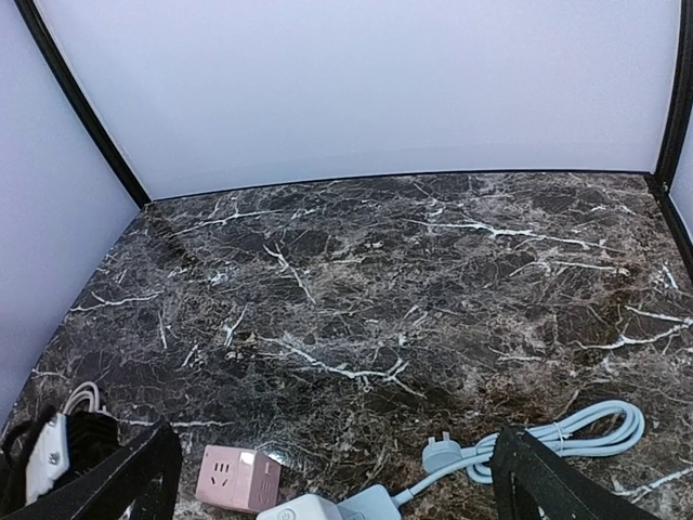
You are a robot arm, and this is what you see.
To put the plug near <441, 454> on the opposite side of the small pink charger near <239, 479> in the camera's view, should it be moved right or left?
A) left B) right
A
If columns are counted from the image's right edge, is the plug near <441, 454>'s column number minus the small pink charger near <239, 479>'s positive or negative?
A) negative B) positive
A
